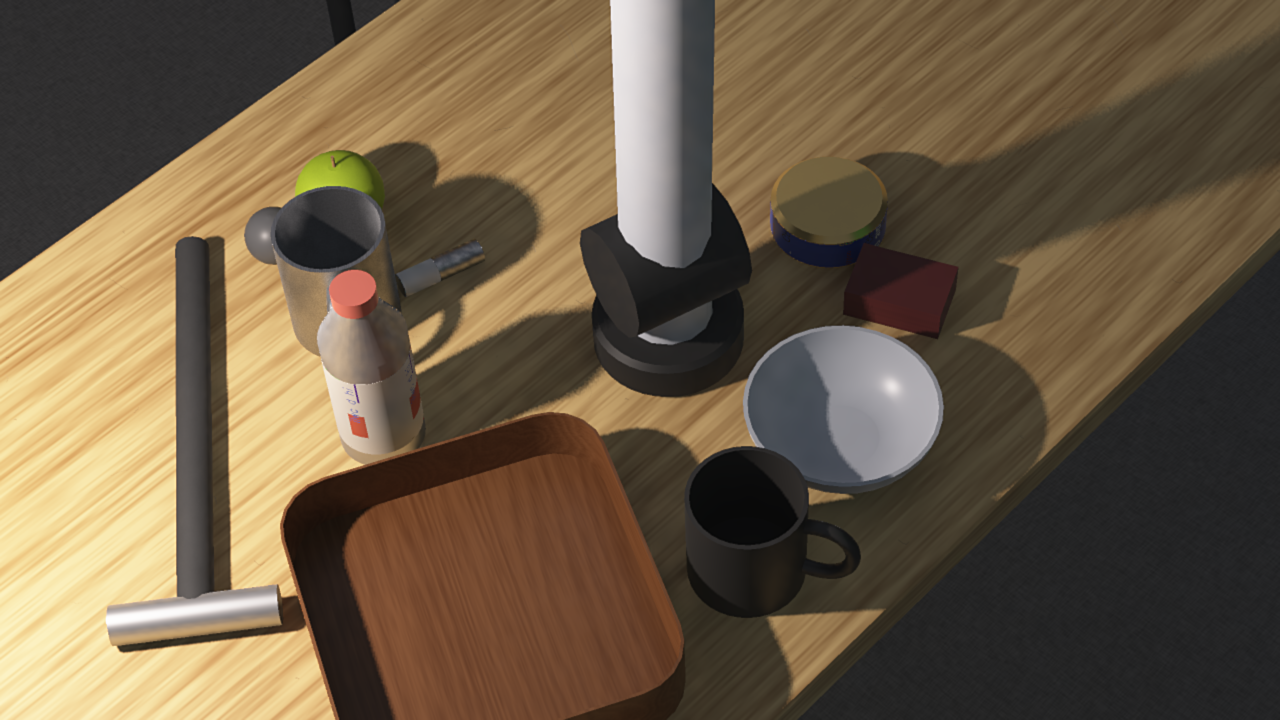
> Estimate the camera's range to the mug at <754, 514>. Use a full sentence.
From the viewpoint of this photo, the mug at <754, 514> is 1.54 m away.
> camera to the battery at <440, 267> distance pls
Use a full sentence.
The battery at <440, 267> appears at a camera distance of 1.67 m.
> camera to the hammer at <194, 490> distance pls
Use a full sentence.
From the lens, the hammer at <194, 490> is about 1.54 m away.
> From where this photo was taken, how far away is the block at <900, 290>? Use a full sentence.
As far as I can tell, the block at <900, 290> is 1.63 m from the camera.
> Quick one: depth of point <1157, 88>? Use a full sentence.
As far as I can tell, point <1157, 88> is 1.77 m from the camera.
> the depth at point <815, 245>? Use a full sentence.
The range from the camera to point <815, 245> is 1.65 m.
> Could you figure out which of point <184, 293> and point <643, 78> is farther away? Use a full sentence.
Comparing point <643, 78> and point <184, 293>, the more distant object is point <184, 293>.
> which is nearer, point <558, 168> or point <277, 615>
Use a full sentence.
Checking point <558, 168> against point <277, 615>, the one with less depth is point <277, 615>.
